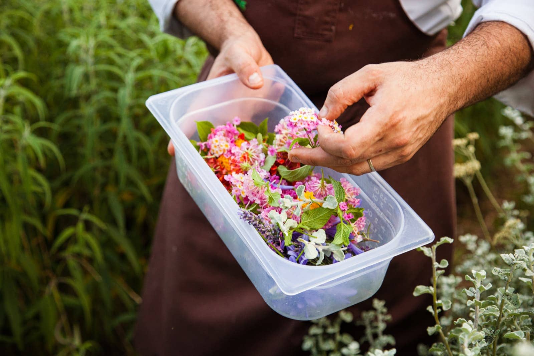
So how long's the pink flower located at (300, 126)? 6.7 centimeters.
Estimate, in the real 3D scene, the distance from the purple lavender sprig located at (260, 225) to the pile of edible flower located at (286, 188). 8.2 centimeters.
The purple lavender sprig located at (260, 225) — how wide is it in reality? 1.2 centimeters.
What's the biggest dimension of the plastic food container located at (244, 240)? 31.4 centimeters.
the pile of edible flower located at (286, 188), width 14.5 centimeters.
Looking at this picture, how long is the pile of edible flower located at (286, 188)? 22.7 centimeters.
